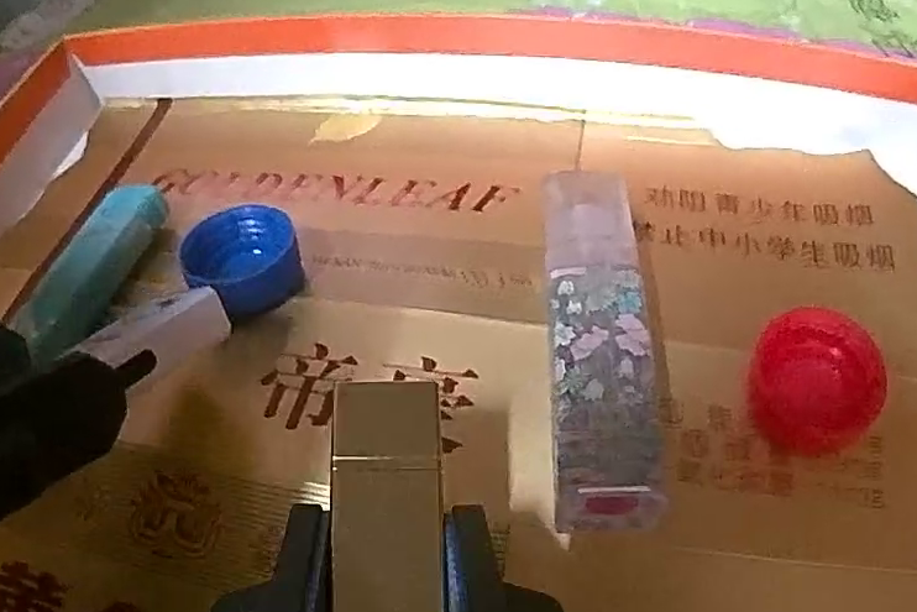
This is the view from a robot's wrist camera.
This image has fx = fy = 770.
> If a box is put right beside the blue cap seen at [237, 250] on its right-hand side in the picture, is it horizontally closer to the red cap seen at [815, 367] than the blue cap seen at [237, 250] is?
yes
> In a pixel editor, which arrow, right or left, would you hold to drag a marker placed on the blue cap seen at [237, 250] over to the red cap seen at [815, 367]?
right
